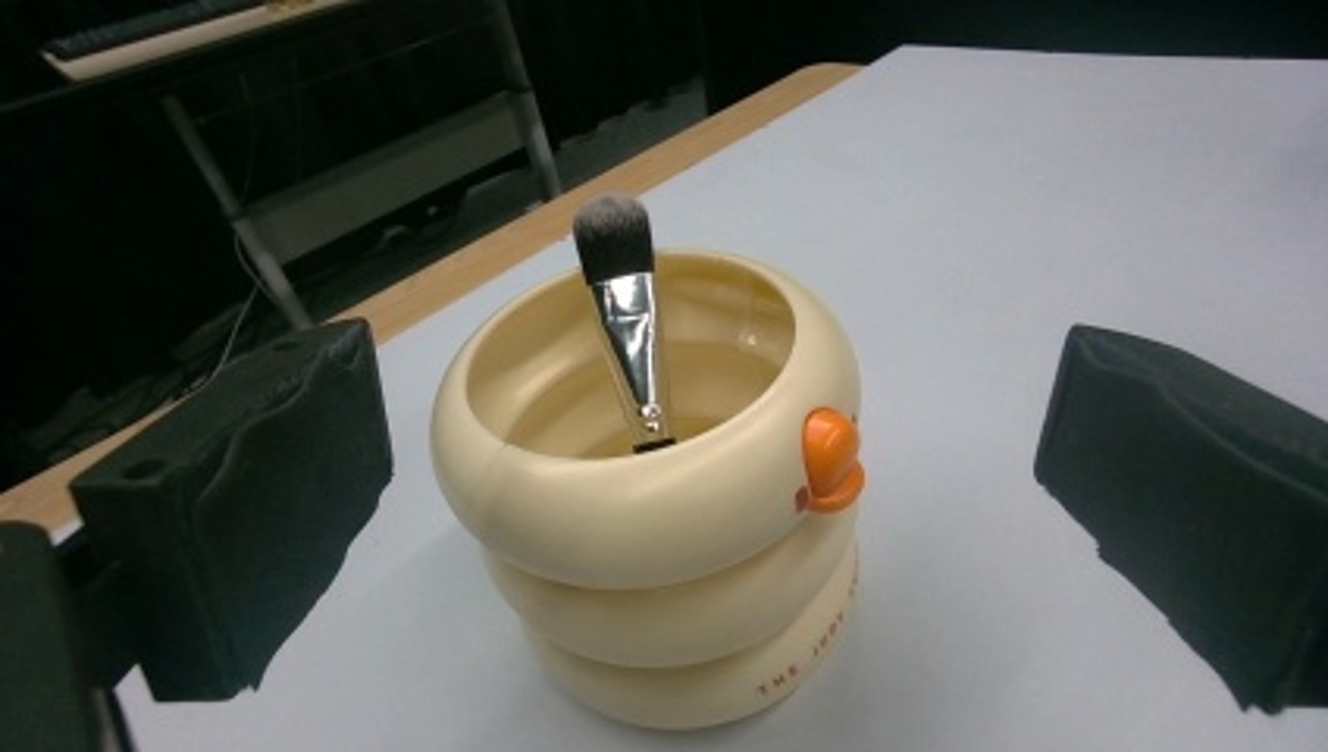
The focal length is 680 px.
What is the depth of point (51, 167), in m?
1.405
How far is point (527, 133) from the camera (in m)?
1.877
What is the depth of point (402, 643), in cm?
22.1
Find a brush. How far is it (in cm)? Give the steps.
Position in the image: (612, 227)
Opposite edges: (599, 328), (657, 316)
Apparent span = sqrt((657 - 599)^2 + (328 - 316)^2) = 59 px
True span: about 1.6 cm
Depth = focal length * true span / apparent span = 680 * 1.6 / 59 = 18.4 cm
